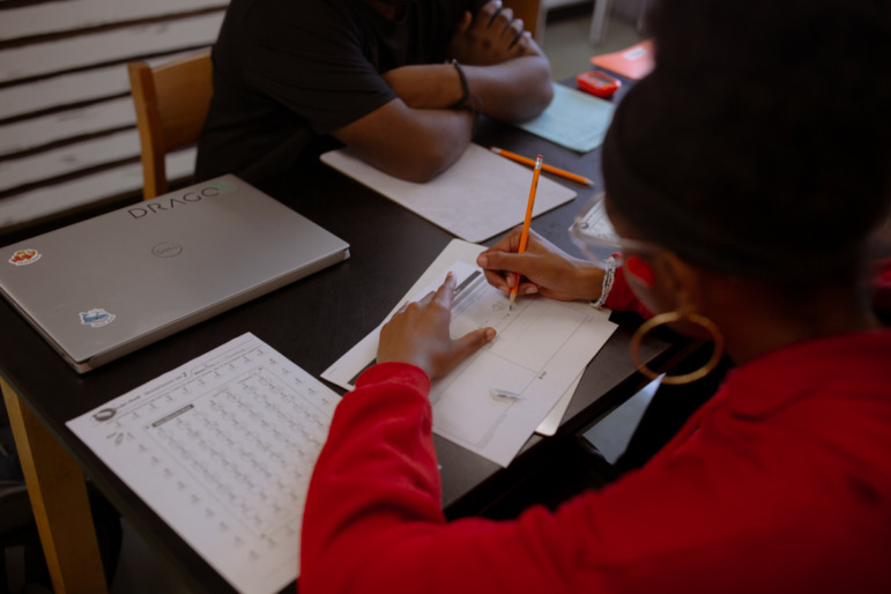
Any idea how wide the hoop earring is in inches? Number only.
2.5
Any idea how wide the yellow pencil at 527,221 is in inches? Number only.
0.3
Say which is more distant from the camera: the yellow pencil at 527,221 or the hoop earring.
yellow pencil
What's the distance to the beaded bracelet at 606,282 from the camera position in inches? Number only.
34.9
